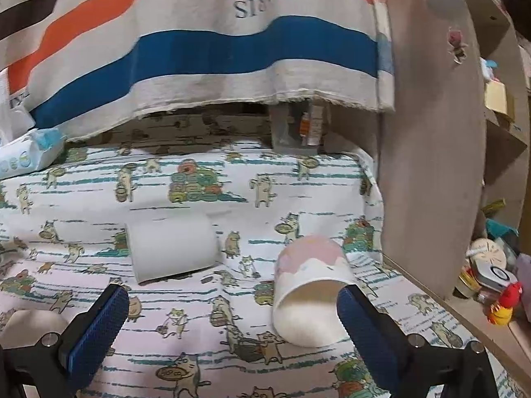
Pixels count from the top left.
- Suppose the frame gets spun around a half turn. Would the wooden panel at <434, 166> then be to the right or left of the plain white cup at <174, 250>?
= left
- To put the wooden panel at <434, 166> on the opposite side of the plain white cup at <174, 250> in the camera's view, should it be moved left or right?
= left
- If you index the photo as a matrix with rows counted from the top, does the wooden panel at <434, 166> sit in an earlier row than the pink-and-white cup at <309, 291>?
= yes
